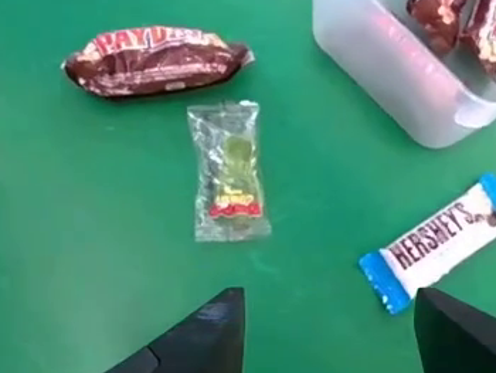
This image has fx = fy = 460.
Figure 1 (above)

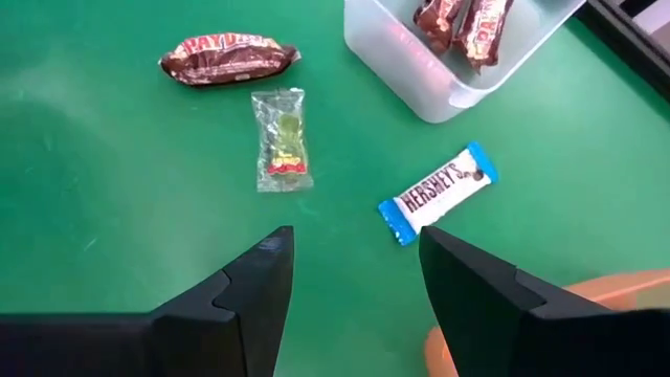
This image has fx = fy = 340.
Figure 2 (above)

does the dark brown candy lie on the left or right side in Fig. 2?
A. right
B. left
B
